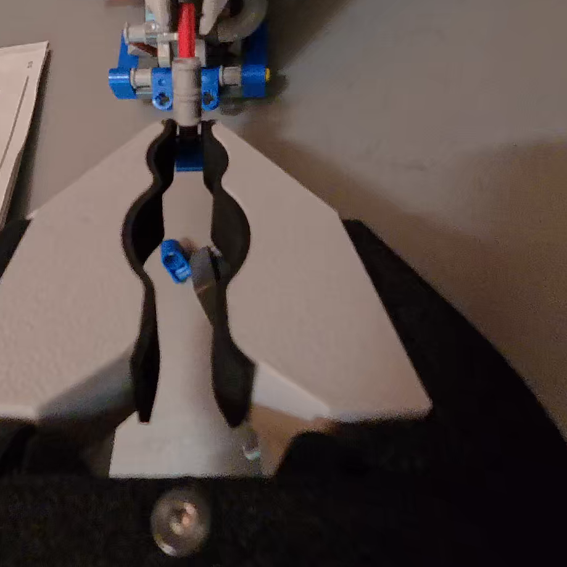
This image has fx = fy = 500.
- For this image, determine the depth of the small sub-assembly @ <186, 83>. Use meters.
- 0.128 meters
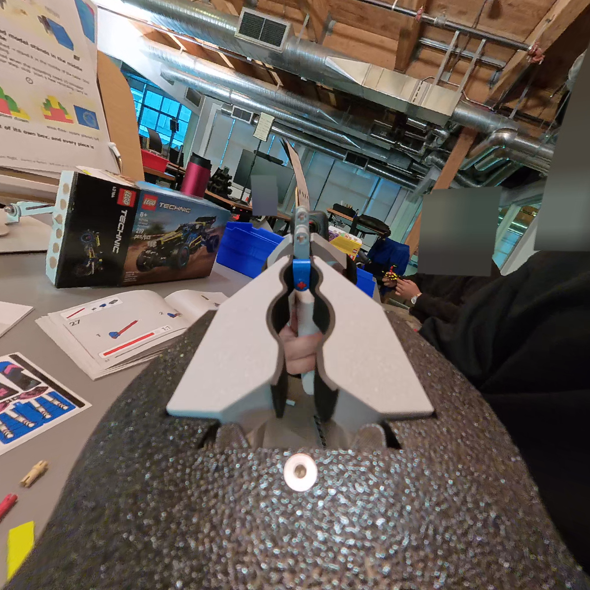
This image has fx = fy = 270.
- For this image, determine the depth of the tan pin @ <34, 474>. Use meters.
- 0.159 meters
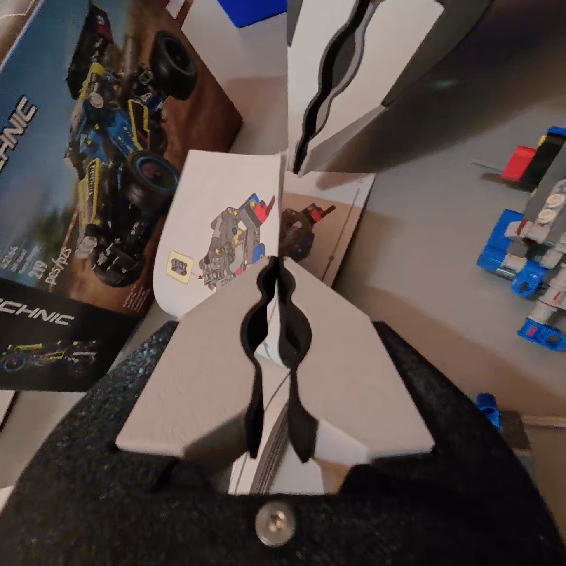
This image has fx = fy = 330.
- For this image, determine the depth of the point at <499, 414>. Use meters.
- 0.146 meters
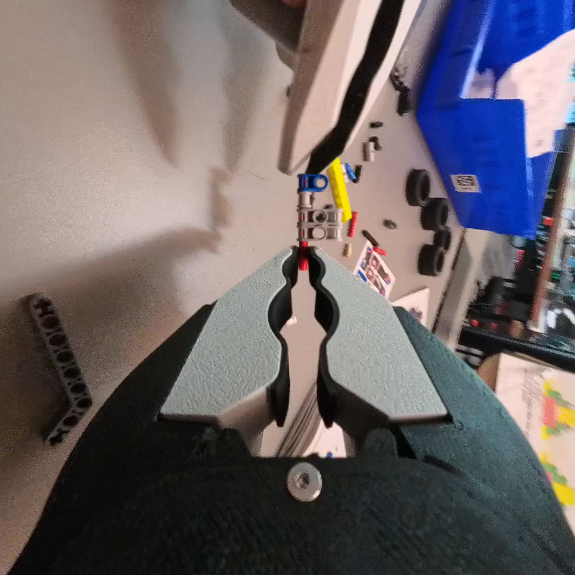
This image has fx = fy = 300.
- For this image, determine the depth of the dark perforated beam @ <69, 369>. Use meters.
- 0.133 meters
